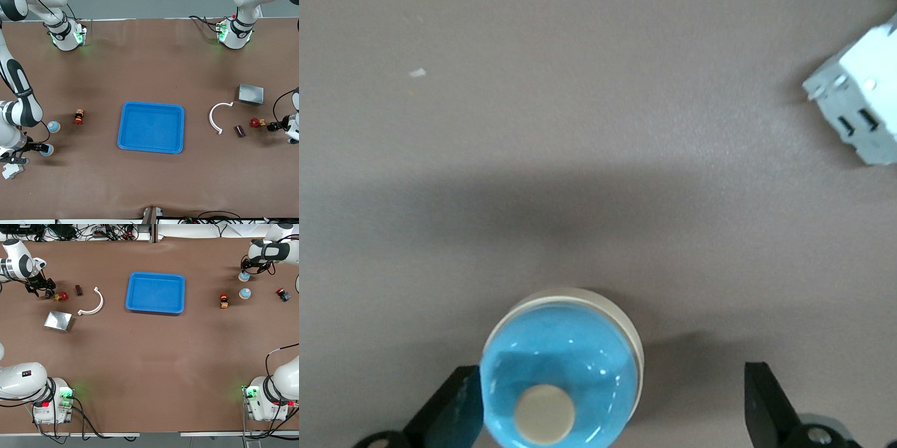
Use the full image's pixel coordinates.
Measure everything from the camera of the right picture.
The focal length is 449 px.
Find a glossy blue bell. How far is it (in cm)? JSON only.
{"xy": [562, 390], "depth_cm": 14.5}
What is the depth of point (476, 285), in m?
0.18
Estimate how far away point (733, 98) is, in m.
0.17
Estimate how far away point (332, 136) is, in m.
0.18
